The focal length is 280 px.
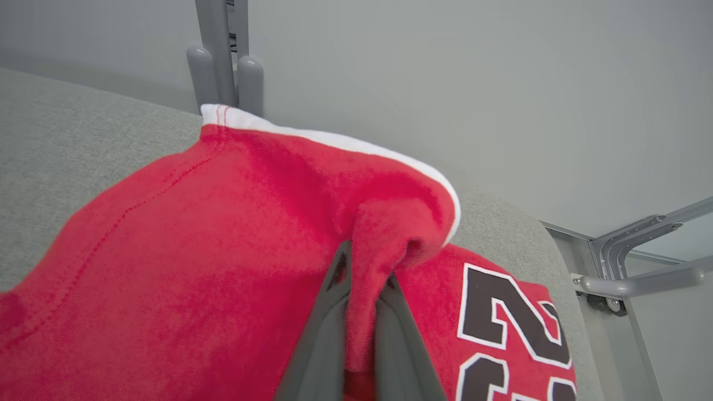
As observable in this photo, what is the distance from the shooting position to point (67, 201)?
0.162 m

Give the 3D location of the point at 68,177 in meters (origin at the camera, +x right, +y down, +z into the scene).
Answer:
(-0.186, -0.030, 0.169)

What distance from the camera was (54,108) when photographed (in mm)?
192

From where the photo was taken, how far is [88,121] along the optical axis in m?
0.193

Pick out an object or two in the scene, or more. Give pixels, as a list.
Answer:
- garment (195, 251)

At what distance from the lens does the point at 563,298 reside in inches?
9.57

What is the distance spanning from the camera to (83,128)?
190mm

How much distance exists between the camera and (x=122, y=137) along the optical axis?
0.193 metres

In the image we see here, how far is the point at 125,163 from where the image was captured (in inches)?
7.31

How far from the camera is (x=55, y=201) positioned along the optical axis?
0.524ft
